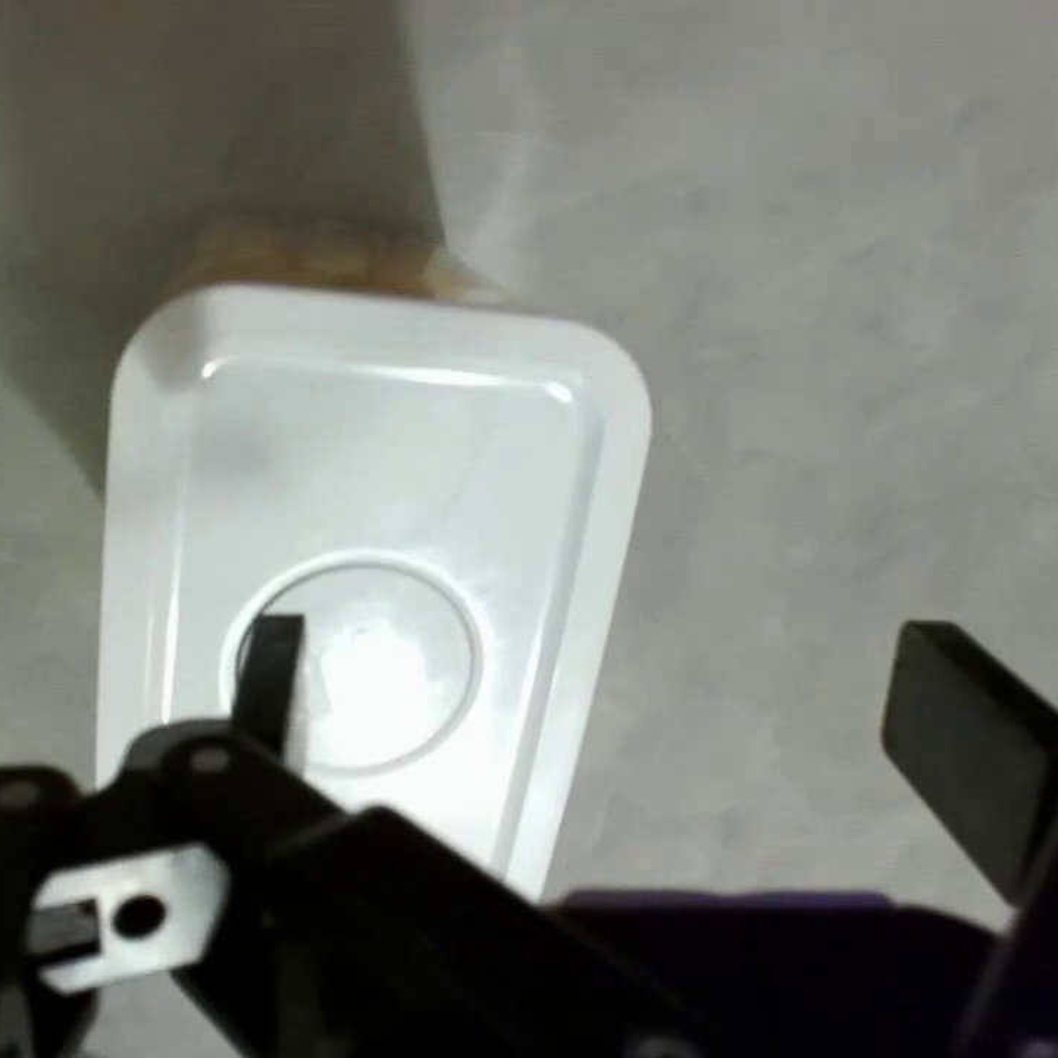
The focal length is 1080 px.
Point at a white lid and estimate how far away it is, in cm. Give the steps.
Position in the image: (381, 445)
Endpoints: (108, 508), (607, 621)
Size in pixels = √((607 − 108)² + (621 − 508)²) = 512 px
Physical size ≈ 10.5 cm
Distance from the camera = focal length × physical size / size in pixels = 1080 × 10.5 / 512 = 22.1 cm
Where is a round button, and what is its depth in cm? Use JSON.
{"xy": [387, 666], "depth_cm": 22.5}
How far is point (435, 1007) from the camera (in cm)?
7.8
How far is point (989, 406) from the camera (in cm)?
41.4
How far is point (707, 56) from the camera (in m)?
0.345
